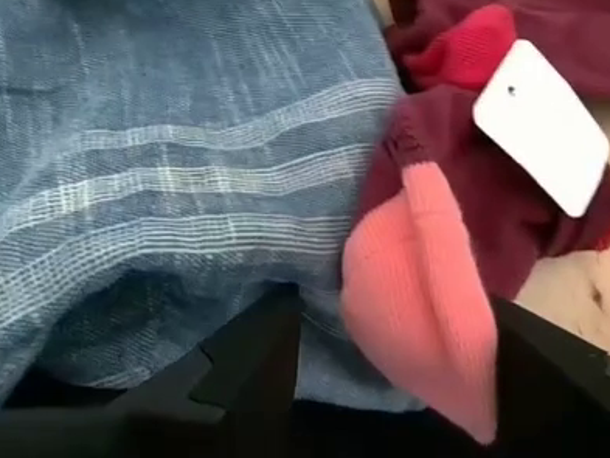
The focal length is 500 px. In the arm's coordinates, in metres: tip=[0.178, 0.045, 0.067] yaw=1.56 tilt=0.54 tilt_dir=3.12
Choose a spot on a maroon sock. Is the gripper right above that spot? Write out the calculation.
Maroon sock: at (542, 33)
Spot straight below the gripper: (389, 308)
Gap right in the picture ≈ 0.059 m
Gap up in the picture ≈ 0.094 m
Picture right, in the arm's axes = (cos(yaw), sin(yaw)) = (cos(1.56), sin(1.56)) = (0.011, 1.000)
Picture up, in the arm's axes = (-sin(yaw), cos(yaw)) = (-1.000, 0.011)
Move = gap right * picture right + gap up * picture up = 0.059 * (0.011, 1.000) + 0.094 * (-1.000, 0.011) = (-0.093, 0.060) m
Target = tip + move = (0.178, 0.045) + (-0.093, 0.060) = (0.085, 0.105) m
Distance to move = sqrt((-0.093)^2 + 0.060^2) = 0.111 m
Lined up (within 0.02 m)? 0.111 >= 0.02, so no
